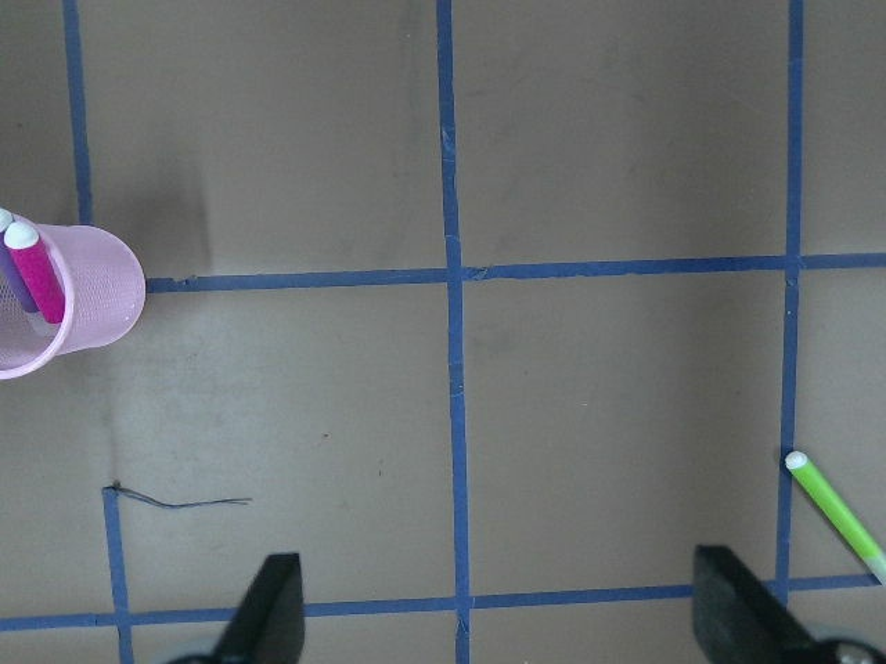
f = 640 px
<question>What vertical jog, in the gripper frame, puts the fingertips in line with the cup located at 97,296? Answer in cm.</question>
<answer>5.5cm up</answer>
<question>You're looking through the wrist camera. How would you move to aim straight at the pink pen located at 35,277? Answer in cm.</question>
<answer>23.2cm left, 6.6cm up</answer>
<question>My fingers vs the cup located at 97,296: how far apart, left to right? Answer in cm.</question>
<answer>21.2cm left</answer>
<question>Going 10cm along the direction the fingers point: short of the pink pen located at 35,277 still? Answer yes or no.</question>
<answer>yes</answer>
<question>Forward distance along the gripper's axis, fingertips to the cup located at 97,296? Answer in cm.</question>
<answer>21.4cm</answer>
